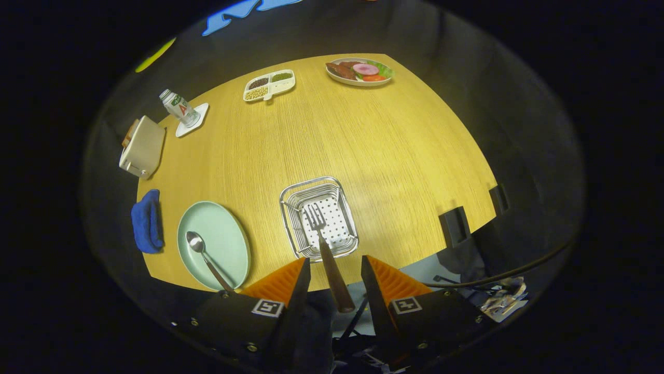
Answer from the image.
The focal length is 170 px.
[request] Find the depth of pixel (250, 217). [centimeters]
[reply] About 27.9 cm from the camera.
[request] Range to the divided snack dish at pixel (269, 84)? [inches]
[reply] Around 14.9 in.
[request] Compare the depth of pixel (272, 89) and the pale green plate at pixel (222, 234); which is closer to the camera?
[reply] The pale green plate at pixel (222, 234) is nearer the lens.
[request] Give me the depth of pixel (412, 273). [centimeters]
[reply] Around 98.4 cm.
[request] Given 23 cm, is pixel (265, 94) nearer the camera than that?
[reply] nope
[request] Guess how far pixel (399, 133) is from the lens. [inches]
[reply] Depth: 12.8 in.
